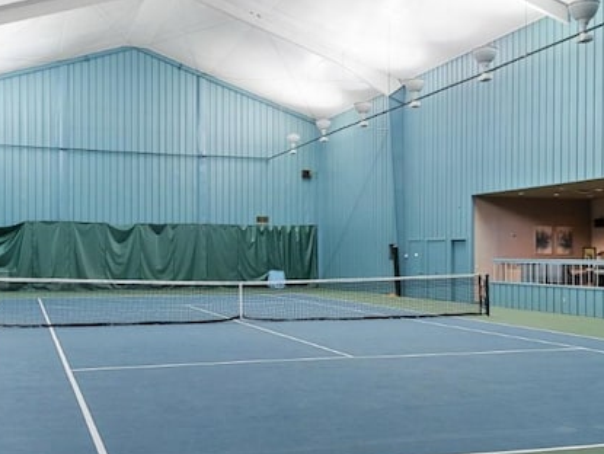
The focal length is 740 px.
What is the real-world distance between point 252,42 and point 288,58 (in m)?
1.37

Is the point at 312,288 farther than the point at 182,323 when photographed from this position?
Yes

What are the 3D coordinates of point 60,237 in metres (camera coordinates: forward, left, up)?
(27.57, 9.04, -0.41)

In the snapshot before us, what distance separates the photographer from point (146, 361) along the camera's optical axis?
9.39m

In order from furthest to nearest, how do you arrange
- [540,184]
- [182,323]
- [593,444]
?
[540,184]
[182,323]
[593,444]

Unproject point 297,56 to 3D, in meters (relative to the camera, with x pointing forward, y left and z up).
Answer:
(25.13, 0.15, 5.73)

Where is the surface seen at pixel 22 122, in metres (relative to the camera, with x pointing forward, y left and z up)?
(27.39, 10.35, 3.85)

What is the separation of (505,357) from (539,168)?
1004 centimetres

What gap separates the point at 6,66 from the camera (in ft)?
85.6

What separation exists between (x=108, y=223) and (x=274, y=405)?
2301 centimetres

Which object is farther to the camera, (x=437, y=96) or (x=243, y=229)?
(x=243, y=229)

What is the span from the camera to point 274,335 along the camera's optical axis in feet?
41.3

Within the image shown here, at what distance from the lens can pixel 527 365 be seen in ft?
30.0

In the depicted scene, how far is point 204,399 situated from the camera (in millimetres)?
6888

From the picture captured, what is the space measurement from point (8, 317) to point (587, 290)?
517 inches

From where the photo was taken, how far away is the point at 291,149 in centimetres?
2884

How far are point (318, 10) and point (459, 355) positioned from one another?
13.7 m

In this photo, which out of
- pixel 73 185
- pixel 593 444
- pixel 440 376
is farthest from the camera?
pixel 73 185

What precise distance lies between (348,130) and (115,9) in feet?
32.2

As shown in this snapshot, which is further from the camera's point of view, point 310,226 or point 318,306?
point 310,226

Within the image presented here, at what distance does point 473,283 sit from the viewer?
22.1 meters

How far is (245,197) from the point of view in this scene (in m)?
30.7

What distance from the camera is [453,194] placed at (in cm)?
2240
